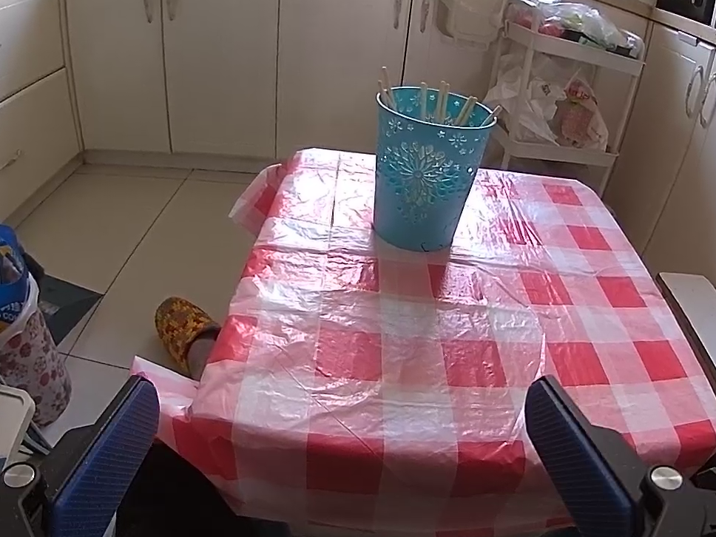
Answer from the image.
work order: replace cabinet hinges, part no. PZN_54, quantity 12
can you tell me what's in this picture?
a robot gripper faces a table with a red and white checked plastic cover and a blue-green bucket with sticks in it, in a room with pale cabinets, a tiled floor and a white shelf cart.
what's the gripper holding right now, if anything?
the gripper is open and isn't holding anything.
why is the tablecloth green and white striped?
it's not, it's red and white checked.
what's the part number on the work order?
PZN_54
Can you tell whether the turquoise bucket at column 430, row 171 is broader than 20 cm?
no
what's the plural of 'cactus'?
cacti or cactuses
